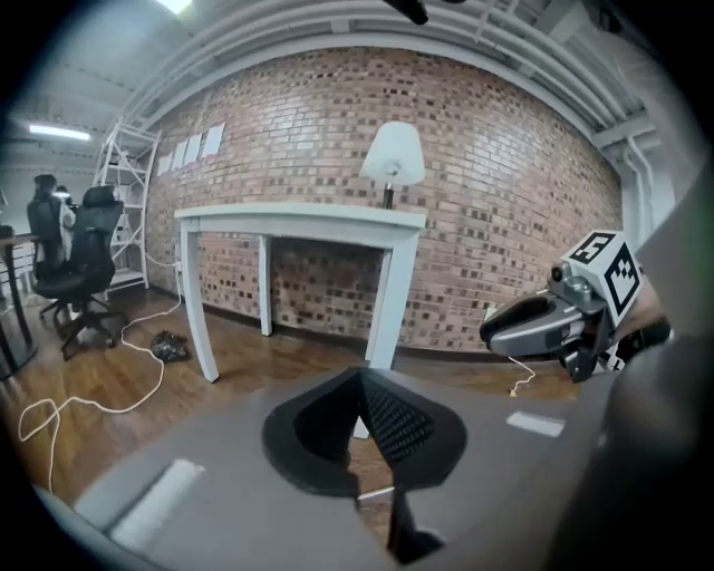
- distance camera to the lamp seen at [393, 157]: 0.419 m
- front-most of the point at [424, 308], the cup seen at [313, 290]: cup not found
